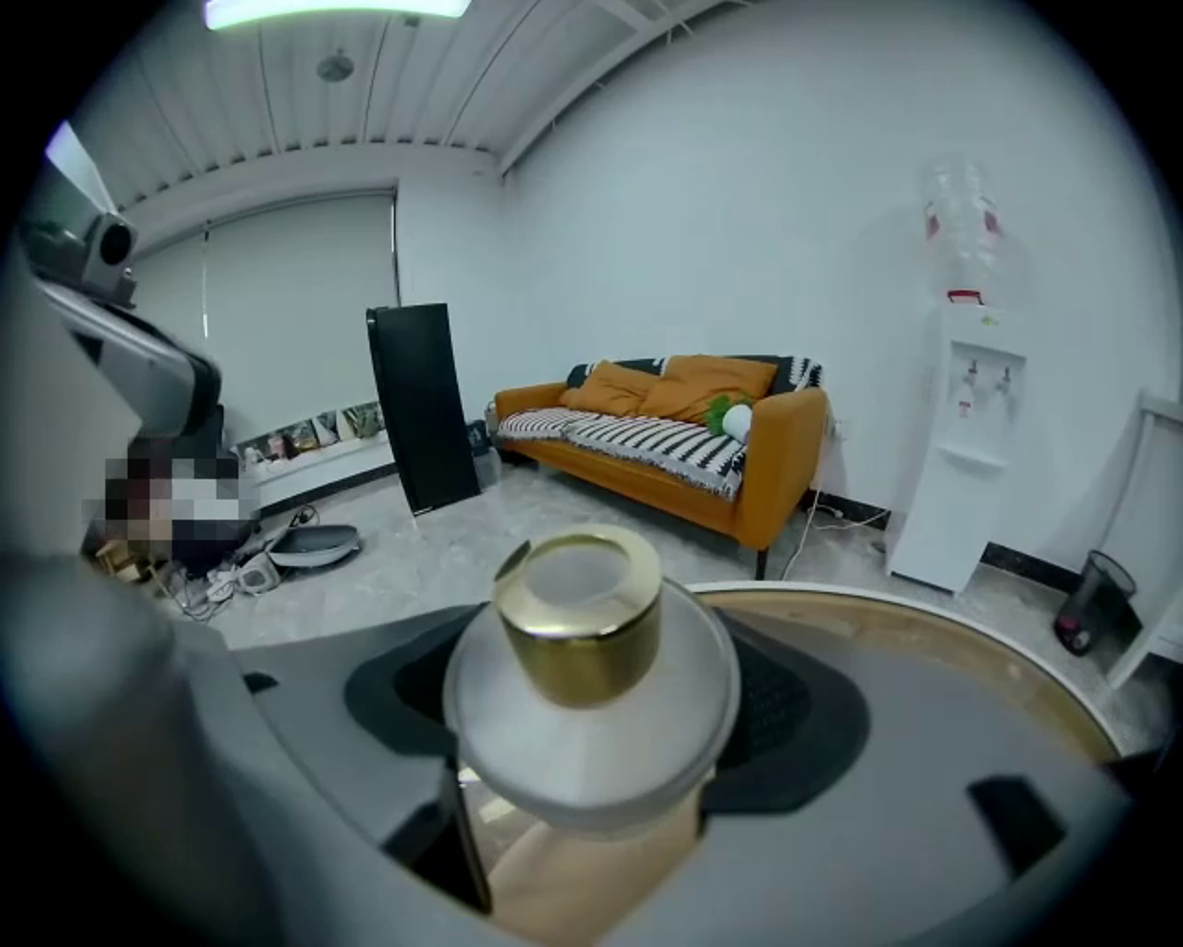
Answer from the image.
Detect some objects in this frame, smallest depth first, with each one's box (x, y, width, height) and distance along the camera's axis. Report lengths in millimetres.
1. orange sofa: [495, 383, 333, 196]; 583 mm
2. striped blanket: [499, 409, 246, 92]; 828 mm
3. green and white plush toy: [704, 394, 48, 50]; 851 mm
4. orange pillow: [638, 355, 138, 69]; 1191 mm
5. black cabinet: [366, 303, 115, 211]; 1305 mm
6. orange pillow: [560, 363, 98, 53]; 1523 mm

